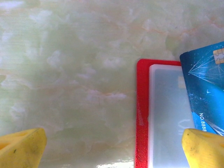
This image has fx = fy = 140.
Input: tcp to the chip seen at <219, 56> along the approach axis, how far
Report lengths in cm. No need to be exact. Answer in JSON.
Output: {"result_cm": 4}
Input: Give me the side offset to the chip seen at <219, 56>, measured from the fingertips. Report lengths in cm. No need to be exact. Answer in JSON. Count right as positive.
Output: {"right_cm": 8}
